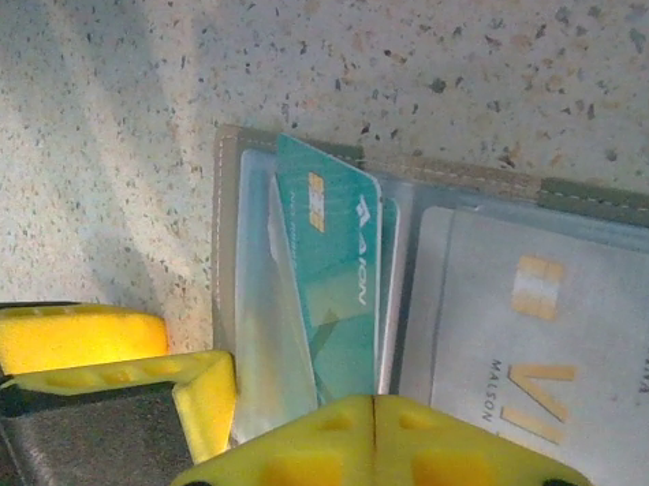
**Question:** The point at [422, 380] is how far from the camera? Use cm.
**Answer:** 11.8 centimetres.

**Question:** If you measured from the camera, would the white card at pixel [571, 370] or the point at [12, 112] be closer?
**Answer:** The white card at pixel [571, 370].

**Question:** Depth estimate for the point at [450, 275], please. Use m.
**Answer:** 0.111 metres.

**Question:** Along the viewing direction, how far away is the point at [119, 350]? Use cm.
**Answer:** 20.5 centimetres.

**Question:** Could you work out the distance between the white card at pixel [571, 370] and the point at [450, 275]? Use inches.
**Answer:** 1.2 inches.

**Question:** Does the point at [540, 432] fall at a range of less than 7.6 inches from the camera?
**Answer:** Yes.

